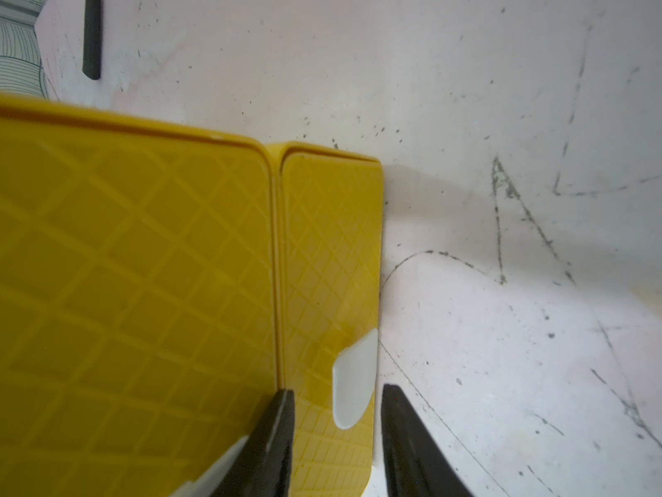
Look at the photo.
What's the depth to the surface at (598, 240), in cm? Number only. 10.0
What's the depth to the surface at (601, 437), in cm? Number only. 10.9
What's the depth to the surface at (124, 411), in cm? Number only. 5.8
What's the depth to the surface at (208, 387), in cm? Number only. 7.3
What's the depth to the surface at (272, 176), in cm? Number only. 7.9
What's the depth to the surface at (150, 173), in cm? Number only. 5.4
